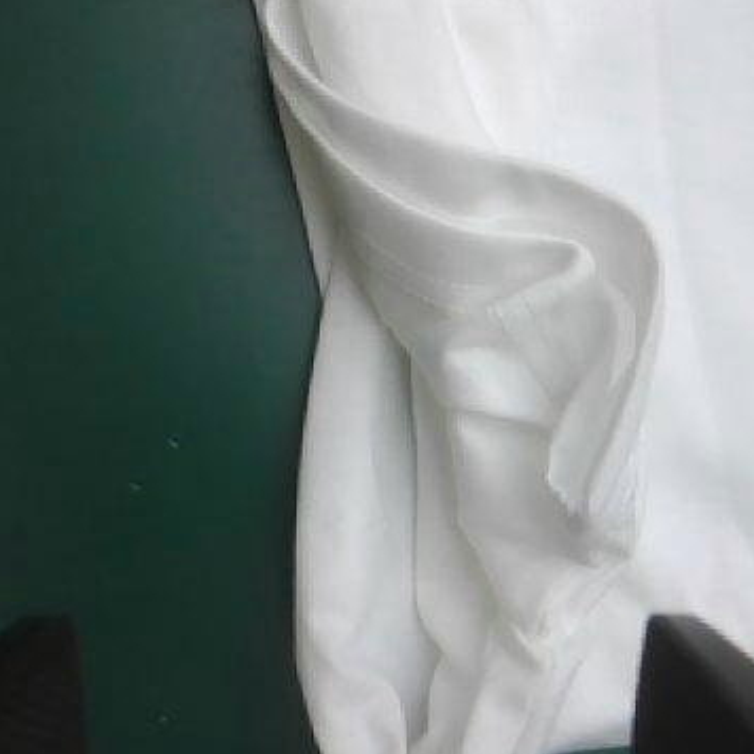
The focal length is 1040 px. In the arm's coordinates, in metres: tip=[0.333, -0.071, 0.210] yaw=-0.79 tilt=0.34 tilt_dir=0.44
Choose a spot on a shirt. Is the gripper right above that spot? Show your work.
Shirt: at (475, 591)
Where the gripper would land: (305, 535)
Error right in the image ≈ 0.038 m
Error up in the image ≈ -0.015 m
Image right, in the arm's axes = (cos(yaw), sin(yaw)) = (cos(-0.79), sin(-0.79)) = (0.704, -0.710)
Image up, in the arm's axes = (-sin(yaw), cos(yaw)) = (0.710, 0.704)
Move = error right × image right + error up × image up = 0.038 × (0.704, -0.710) + (-0.015) × (0.710, 0.704) = (0.016, -0.038) m
New position = tip + move = (0.333, -0.071) + (0.016, -0.038) = (0.349, -0.109) m
Distance to move = √(0.016² + (-0.038)²) = 0.041 m
Lined up (within 0.02 m)? 0.041 ≥ 0.02, so no
